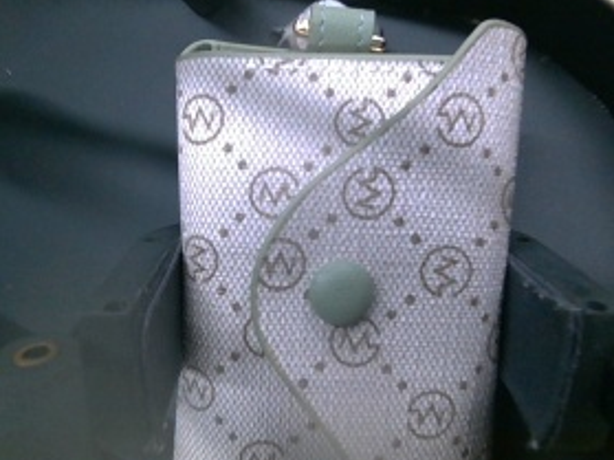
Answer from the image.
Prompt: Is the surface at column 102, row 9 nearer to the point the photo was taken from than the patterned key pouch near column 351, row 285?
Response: no

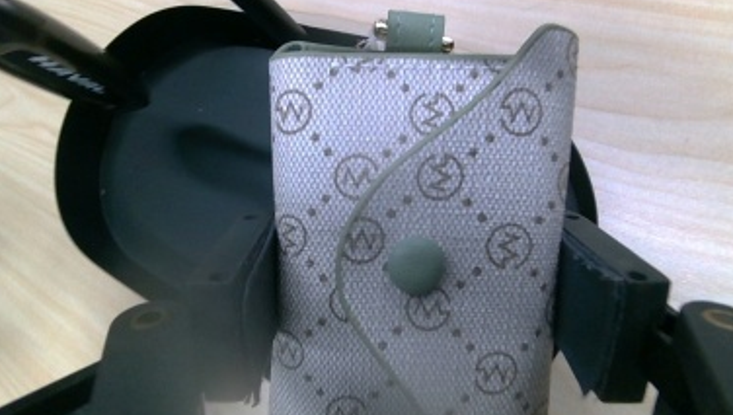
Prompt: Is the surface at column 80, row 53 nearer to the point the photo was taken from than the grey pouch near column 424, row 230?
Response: no

